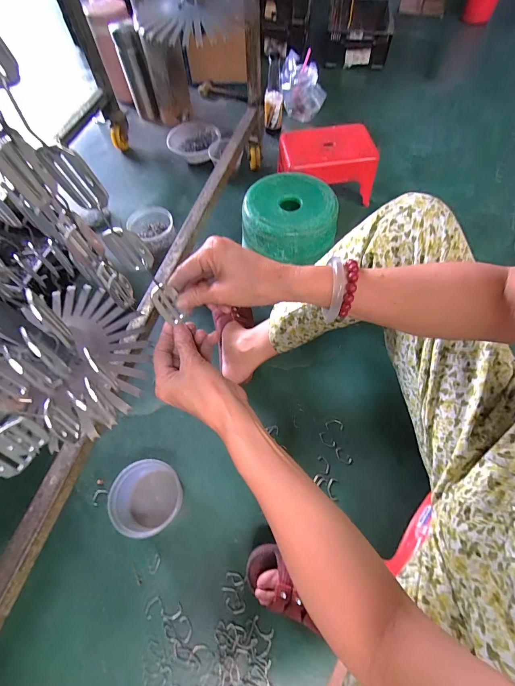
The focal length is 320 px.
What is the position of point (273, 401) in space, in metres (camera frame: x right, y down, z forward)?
(0.033, 0.119, 0.660)

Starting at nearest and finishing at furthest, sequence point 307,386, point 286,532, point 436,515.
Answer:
point 286,532 → point 436,515 → point 307,386

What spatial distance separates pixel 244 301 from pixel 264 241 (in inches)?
16.79

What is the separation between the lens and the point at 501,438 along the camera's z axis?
39.0 centimetres

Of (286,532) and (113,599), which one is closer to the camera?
(286,532)

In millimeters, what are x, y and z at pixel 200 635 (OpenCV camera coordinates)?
(-88, 456, 503)

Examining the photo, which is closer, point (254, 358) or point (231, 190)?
point (254, 358)

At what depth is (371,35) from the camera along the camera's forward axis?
46.30 inches

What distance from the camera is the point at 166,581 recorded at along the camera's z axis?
53.5 centimetres

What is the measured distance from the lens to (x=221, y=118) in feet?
3.838

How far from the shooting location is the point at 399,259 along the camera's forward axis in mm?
440

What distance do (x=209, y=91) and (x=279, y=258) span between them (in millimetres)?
881

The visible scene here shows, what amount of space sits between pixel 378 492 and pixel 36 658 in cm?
61.4

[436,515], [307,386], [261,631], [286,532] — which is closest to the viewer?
[286,532]

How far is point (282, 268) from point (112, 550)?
57.2 cm

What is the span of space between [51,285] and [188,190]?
680mm

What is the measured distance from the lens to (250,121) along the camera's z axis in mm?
903

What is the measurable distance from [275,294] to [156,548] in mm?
510

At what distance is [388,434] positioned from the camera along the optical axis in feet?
2.137

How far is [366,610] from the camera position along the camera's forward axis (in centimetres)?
23.0

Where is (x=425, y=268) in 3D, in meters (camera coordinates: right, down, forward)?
(0.161, -0.072, 0.310)

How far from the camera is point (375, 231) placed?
440 millimetres

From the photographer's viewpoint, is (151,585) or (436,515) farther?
(151,585)
